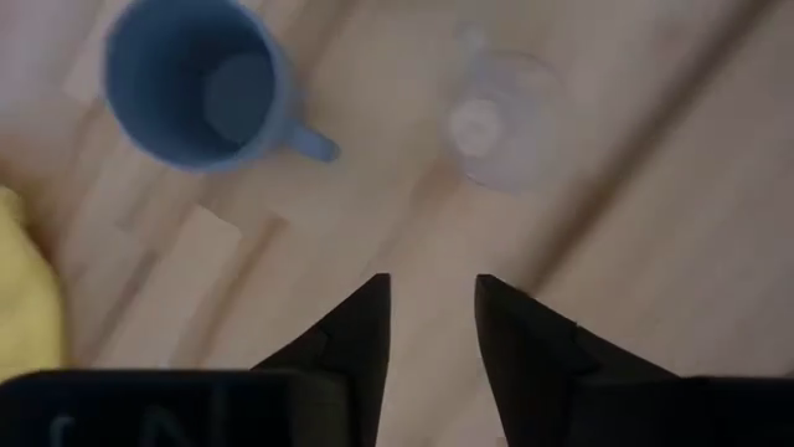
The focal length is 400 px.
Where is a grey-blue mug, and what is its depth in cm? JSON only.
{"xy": [196, 80], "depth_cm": 26.2}
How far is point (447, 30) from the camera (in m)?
0.28
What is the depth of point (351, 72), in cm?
28.5
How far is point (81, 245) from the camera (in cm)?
30.4
